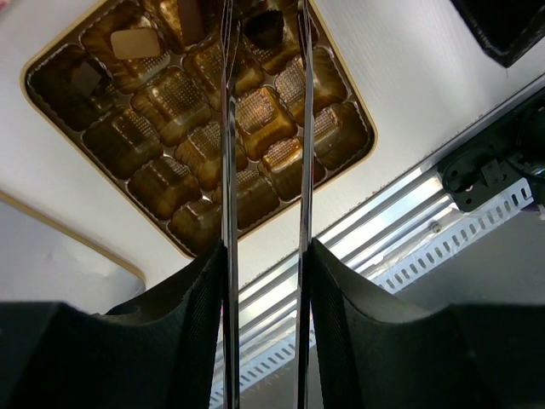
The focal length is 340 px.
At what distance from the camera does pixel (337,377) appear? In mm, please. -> around 78 millimetres
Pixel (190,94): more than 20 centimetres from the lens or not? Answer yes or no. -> yes
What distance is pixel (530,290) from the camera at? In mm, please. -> around 426 millimetres
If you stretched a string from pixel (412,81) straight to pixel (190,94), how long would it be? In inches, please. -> around 7.5 inches
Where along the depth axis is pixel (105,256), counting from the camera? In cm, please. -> around 31.9 centimetres
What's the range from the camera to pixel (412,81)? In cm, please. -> around 29.0 centimetres
